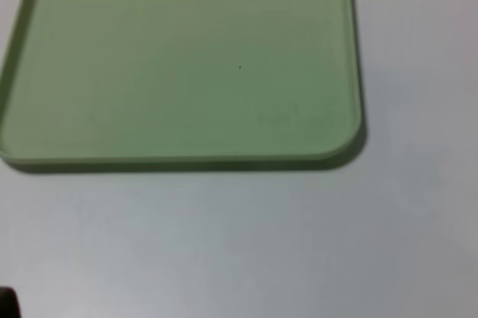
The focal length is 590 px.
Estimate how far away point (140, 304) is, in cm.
33.8
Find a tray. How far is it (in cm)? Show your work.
Pixel: (159, 52)
Opposite edges: (7, 54), (356, 54)
Apparent span = 356 - 7 = 349 px
True span ≈ 24.3 cm
Depth = focal length * true span / apparent span = 590 * 24.3 / 349 = 41.1 cm
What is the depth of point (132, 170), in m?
0.380
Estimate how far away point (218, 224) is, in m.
0.359
